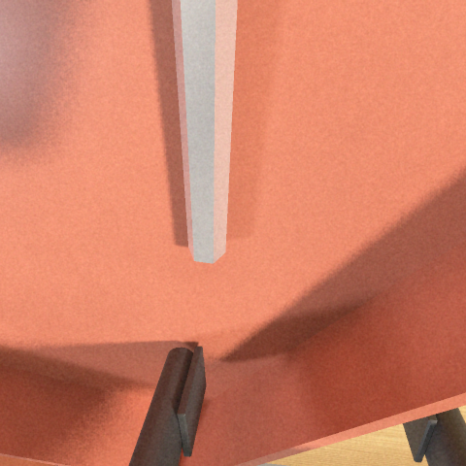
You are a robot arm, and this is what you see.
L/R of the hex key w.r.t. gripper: left
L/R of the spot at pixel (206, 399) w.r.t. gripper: left
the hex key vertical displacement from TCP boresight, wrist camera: 3.5 inches up
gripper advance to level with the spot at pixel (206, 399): 0.8 inches
